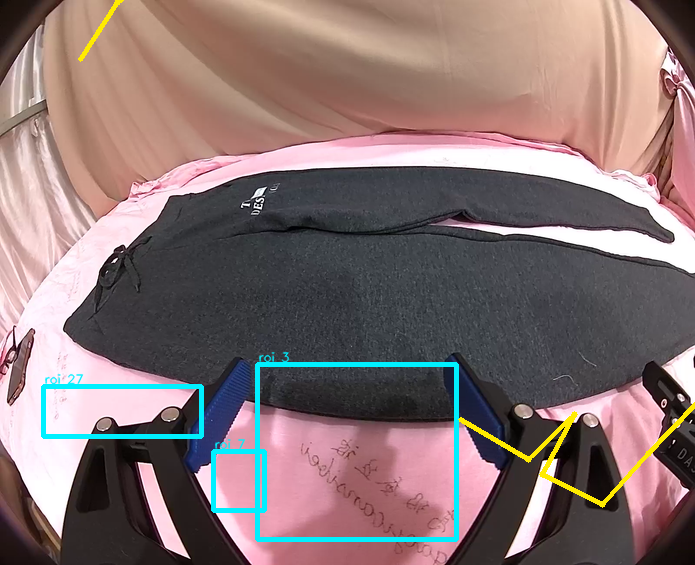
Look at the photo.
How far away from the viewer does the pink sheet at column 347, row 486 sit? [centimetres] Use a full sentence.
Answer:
Seen from the camera, the pink sheet at column 347, row 486 lies at a depth of 11.2 centimeters.
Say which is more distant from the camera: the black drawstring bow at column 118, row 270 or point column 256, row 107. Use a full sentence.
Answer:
Of the black drawstring bow at column 118, row 270 and point column 256, row 107, the more distant from the viewpoint is point column 256, row 107.
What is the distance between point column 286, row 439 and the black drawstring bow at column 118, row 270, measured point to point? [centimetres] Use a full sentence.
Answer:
Point column 286, row 439 and the black drawstring bow at column 118, row 270 sit about 31.1 centimeters from each other.
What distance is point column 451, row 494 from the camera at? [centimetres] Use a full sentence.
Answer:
The camera is separated from point column 451, row 494 by 9.9 centimeters.
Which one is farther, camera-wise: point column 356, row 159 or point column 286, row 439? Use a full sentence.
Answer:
Measured from the camera, the farther of point column 356, row 159 and point column 286, row 439 is point column 356, row 159.
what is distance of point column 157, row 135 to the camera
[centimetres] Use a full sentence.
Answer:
The depth of point column 157, row 135 is 42.3 centimeters.
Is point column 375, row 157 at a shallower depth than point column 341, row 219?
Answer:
No.
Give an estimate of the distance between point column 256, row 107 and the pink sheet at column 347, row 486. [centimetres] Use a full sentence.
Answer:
The actual distance between point column 256, row 107 and the pink sheet at column 347, row 486 is close to 53.6 centimeters.
